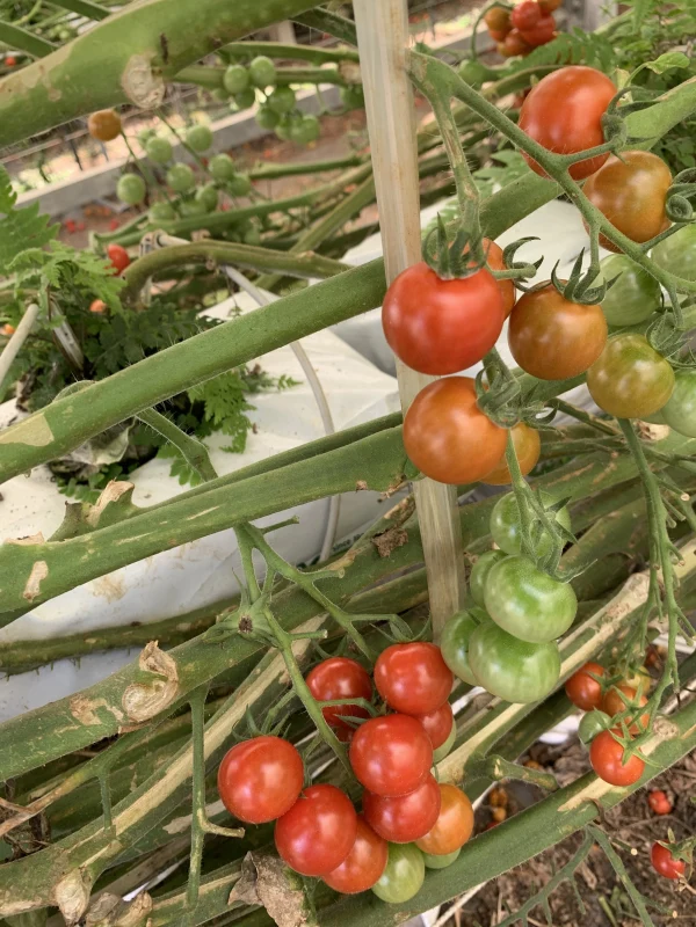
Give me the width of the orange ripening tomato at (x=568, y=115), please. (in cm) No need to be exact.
around 3 centimeters
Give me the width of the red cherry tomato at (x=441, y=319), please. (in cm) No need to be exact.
around 3 centimeters
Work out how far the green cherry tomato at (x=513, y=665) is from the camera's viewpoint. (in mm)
around 346 millimeters
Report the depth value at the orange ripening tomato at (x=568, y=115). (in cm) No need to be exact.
around 29 centimeters
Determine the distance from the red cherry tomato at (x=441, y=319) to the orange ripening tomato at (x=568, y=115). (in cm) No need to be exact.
around 7 centimeters
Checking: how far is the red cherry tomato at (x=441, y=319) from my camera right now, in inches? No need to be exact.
around 10 inches
